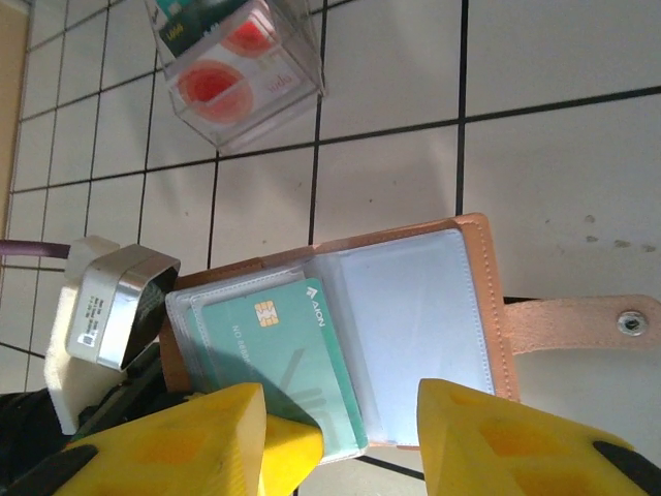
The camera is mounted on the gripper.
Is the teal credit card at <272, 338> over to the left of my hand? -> yep
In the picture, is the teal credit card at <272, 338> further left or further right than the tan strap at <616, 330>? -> left
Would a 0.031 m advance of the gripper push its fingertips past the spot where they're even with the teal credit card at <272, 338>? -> nope
